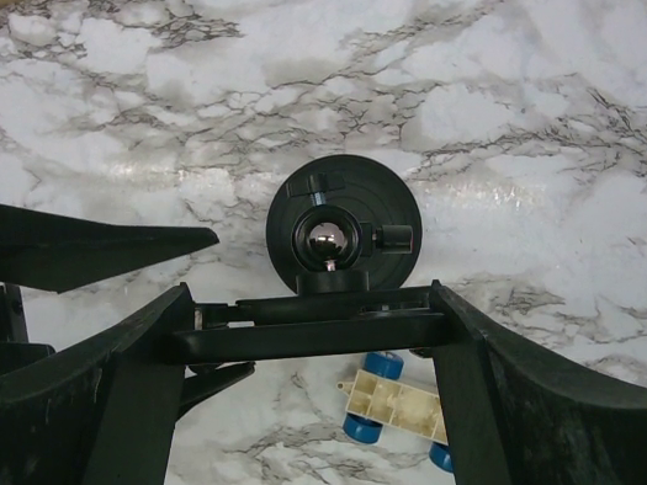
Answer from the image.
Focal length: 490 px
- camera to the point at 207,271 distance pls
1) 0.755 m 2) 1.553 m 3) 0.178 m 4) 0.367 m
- 4) 0.367 m
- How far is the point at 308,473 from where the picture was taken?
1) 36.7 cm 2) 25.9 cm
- 1) 36.7 cm
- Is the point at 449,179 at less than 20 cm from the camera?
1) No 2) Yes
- 1) No
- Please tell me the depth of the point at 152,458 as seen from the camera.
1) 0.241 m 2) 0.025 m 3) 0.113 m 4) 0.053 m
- 3) 0.113 m
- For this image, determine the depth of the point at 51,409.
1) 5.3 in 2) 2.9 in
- 2) 2.9 in
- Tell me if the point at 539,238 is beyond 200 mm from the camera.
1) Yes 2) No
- 1) Yes
